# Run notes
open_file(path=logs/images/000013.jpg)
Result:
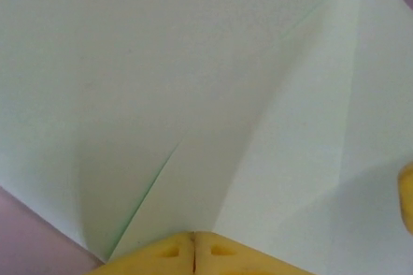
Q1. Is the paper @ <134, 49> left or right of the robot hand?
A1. left

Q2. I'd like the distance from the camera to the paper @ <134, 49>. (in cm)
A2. 8.0

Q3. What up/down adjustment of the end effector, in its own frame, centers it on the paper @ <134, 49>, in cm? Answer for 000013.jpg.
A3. up 5.0

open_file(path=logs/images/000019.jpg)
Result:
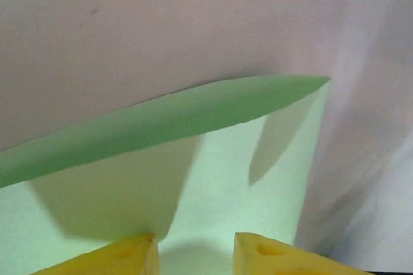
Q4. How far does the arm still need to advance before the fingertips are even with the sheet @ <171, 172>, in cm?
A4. 0.8

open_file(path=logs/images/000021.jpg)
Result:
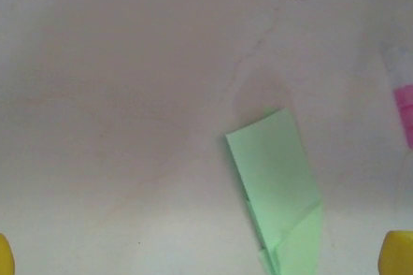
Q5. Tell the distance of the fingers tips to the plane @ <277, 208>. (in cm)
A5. 25.2

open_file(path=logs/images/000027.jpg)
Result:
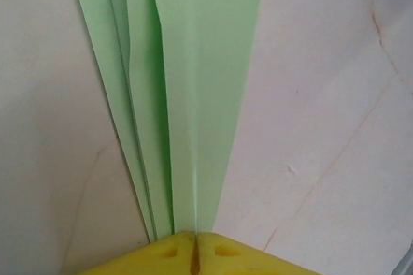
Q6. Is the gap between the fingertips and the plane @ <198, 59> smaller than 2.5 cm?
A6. No

